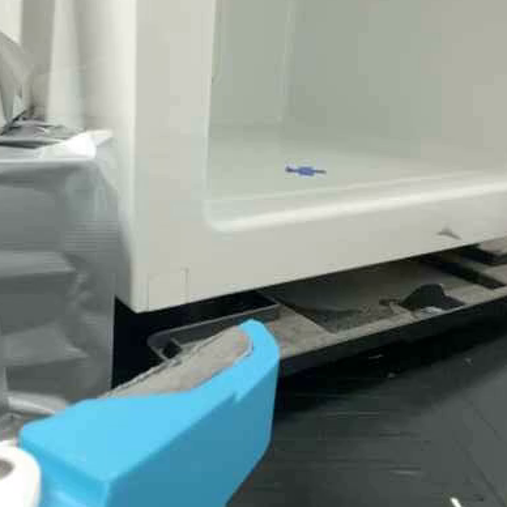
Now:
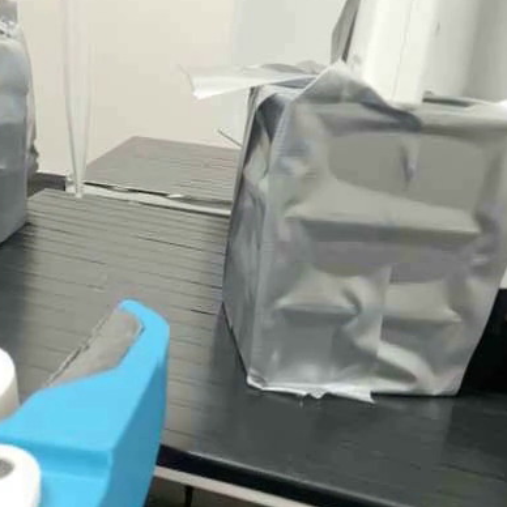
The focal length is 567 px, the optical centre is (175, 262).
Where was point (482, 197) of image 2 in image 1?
[63, 237]
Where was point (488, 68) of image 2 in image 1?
[88, 102]
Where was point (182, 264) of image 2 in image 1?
out of view
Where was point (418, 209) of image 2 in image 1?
[3, 258]
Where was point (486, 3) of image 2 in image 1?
[77, 38]
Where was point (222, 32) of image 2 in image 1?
hidden
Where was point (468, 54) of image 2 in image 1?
[76, 88]
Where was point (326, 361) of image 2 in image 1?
out of view
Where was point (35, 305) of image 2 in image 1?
out of view
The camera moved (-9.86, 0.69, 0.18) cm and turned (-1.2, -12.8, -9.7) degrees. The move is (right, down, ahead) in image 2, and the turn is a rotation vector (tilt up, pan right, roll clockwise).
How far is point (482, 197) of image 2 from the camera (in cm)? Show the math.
Same point in image 1: (63, 237)
Lens distortion: small
With the camera's turn undone = (63, 237) rotated by (1.2, 12.8, 9.7) degrees = (197, 218)
Parallax in x = 197 - 482 = -285 px
Pixels from centre = 197 - 175 = 22 px
Depth = (focal length × move right - pixels from centre × move ahead) / parallax = (567 × (-9.86) - 22 × 0.18) / (-285) = (-5590.62 - 3.96) / (-285) = -5594.58 / (-285) = 19.6 cm
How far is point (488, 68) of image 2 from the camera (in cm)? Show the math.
Same point in image 1: (88, 102)
Lens distortion: too large to triangulate
Depth by eye ≈ 23.6 cm
